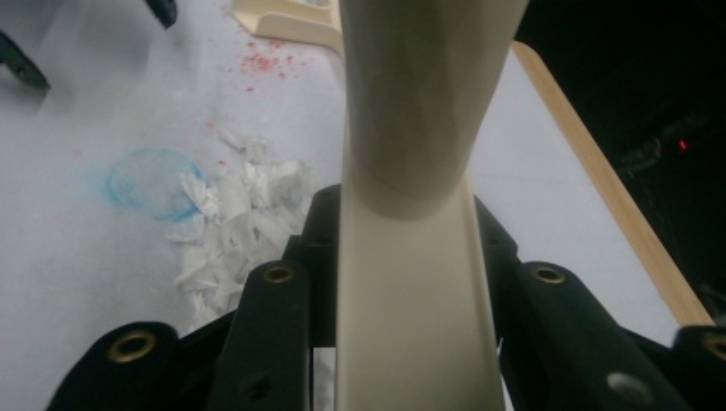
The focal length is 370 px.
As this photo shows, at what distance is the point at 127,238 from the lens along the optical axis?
0.177 meters

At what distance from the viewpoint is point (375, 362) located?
0.067 metres

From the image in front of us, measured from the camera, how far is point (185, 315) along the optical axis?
0.553 ft

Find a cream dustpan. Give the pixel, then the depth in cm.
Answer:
[283,19], 28.6 cm

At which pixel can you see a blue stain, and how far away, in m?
(156, 182), 0.198 m

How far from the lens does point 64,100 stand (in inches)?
7.97

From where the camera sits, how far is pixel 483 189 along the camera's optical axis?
11.93 inches

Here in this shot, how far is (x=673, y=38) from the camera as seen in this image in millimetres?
1154

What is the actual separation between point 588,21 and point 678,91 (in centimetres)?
42.5

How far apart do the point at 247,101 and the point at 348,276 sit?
0.210m

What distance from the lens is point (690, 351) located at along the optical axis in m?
0.058

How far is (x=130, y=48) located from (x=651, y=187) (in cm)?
191.8

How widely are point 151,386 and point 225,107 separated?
22.0 cm

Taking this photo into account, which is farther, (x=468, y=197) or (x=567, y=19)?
(x=567, y=19)

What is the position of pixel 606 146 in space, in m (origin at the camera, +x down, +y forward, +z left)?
(-0.238, 1.496, -0.990)

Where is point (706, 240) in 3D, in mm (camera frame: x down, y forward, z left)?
(130, 1355, -1261)

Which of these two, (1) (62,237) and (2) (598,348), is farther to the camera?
(1) (62,237)

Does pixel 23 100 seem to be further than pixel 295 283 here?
Yes

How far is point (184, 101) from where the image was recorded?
23.3cm
